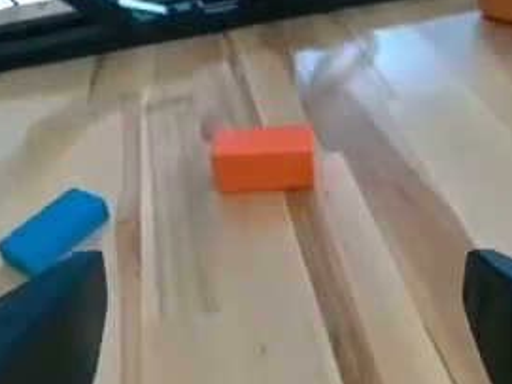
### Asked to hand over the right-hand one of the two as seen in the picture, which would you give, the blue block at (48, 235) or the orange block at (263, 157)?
the orange block

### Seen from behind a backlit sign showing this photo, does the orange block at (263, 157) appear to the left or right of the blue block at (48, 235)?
left

